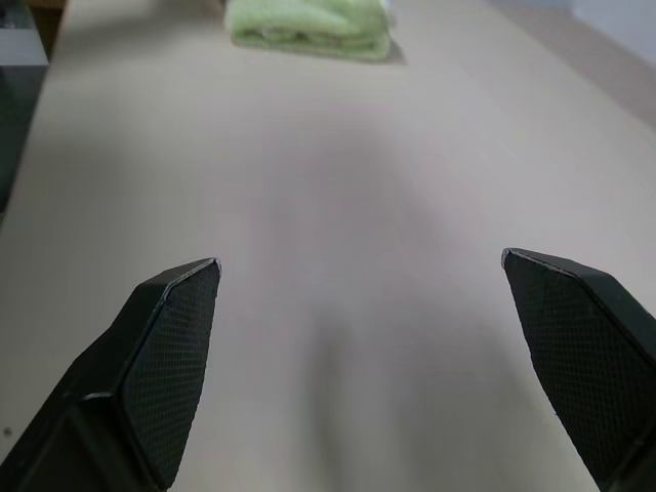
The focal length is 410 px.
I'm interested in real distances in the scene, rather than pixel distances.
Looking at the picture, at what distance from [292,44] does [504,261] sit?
0.347m

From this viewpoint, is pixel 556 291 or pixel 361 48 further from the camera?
pixel 361 48

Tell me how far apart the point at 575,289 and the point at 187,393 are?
0.247 ft

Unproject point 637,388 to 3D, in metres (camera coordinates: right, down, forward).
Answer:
(0.047, 0.022, 0.060)

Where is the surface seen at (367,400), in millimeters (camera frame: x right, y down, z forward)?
(18, 62, 160)

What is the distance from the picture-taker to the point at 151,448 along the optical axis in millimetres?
63

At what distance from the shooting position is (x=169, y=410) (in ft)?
0.227

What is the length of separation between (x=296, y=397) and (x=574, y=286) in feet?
0.370

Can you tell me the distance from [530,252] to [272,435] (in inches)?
4.21

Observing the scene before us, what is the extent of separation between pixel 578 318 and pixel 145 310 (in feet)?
0.249

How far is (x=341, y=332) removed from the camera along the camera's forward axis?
179mm

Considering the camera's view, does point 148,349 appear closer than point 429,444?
Yes

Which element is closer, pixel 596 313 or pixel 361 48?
pixel 596 313

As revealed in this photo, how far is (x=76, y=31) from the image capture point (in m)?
0.343

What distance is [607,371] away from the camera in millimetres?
65

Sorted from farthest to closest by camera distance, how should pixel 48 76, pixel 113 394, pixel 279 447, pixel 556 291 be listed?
1. pixel 48 76
2. pixel 279 447
3. pixel 556 291
4. pixel 113 394

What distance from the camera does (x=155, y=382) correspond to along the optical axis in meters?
0.065

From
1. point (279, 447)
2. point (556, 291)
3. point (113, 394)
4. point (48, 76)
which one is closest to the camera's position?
point (113, 394)

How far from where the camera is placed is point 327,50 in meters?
0.388

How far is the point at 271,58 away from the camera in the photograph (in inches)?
14.31

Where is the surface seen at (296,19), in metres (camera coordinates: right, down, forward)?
(-0.024, -0.203, 0.362)

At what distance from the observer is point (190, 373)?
7.9 centimetres
